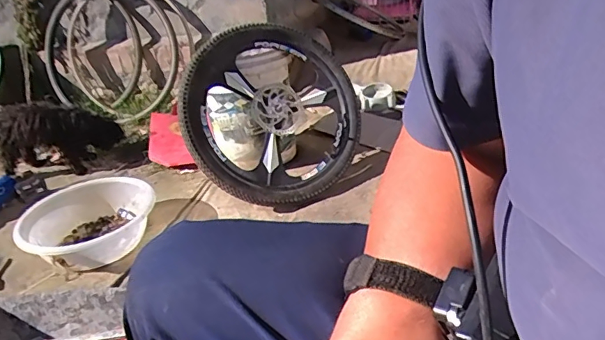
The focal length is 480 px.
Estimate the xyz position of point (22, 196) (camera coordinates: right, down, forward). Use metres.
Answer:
(-0.886, 0.083, 1.515)

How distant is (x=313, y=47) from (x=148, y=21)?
1021 millimetres

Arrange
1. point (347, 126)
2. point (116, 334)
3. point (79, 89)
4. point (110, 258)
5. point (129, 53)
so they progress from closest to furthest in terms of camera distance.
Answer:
point (116, 334) < point (110, 258) < point (347, 126) < point (129, 53) < point (79, 89)

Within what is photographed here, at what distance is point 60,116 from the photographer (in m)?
1.517

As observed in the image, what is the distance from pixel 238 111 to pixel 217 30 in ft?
1.759

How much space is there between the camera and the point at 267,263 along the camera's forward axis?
354mm

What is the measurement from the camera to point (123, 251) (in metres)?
1.189

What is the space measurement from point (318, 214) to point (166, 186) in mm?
520

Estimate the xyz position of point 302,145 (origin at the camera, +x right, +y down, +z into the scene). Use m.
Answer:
(-0.001, -0.079, 1.575)

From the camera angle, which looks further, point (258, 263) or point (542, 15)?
point (258, 263)

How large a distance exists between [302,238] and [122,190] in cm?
110.4

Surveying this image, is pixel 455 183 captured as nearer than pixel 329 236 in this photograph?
Yes

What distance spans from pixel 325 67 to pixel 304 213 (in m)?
0.426

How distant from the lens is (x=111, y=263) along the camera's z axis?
1.196m

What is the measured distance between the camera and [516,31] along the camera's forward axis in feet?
0.631

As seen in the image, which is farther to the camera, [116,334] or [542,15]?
[116,334]

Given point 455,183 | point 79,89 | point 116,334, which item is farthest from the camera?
point 79,89

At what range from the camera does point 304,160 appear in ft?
5.098

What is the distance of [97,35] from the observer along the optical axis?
83.42 inches

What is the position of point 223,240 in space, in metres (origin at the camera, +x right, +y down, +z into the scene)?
(-0.061, 0.054, 0.367)

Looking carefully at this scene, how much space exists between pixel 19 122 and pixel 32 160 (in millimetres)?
367

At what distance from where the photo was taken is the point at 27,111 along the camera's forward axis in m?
1.463

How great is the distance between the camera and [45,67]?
6.813 ft
